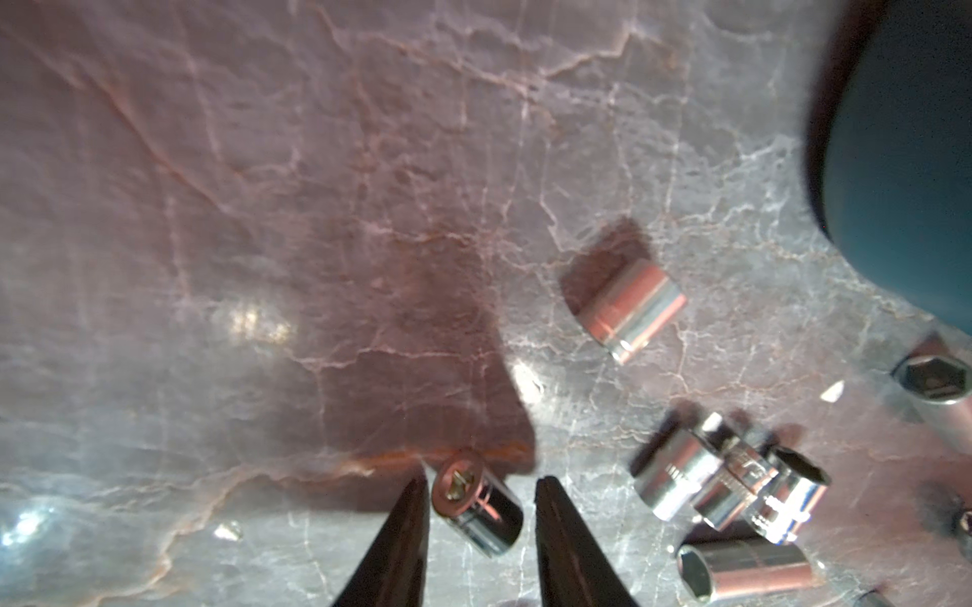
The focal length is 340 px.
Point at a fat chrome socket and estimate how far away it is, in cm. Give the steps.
Pixel: (474, 500)
Edge pixels: (441, 467), (515, 540)
Apparent span = √((515 − 441)² + (540 − 467)²) = 104 px
Actual span ≈ 2.5 cm
Depth = focal length × actual span / apparent span = 340 × 2.5 / 104 = 8.2 cm
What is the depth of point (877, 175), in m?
0.068
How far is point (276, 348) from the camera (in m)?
0.074
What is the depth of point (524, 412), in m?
0.094
